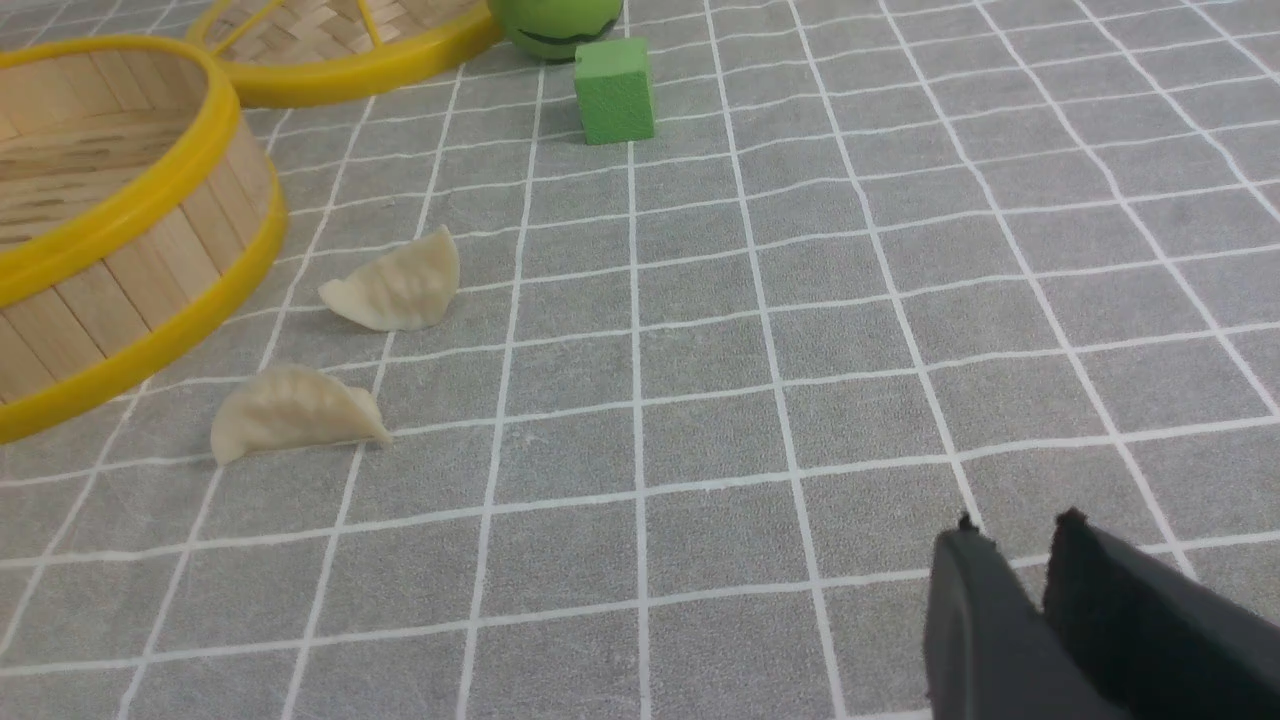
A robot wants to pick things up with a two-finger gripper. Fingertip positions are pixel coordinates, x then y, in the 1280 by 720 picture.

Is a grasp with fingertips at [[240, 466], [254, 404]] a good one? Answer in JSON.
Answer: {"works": true}

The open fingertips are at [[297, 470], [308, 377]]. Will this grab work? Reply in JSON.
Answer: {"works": true}

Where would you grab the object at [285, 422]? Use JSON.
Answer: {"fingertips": [[288, 477], [326, 366]]}

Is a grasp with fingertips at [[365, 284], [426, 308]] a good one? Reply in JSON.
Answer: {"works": false, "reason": "finger_hits_object"}

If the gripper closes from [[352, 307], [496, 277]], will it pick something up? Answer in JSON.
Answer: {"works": false, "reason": "slips"}

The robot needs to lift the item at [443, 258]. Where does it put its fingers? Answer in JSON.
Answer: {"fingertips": [[429, 321], [462, 264]]}

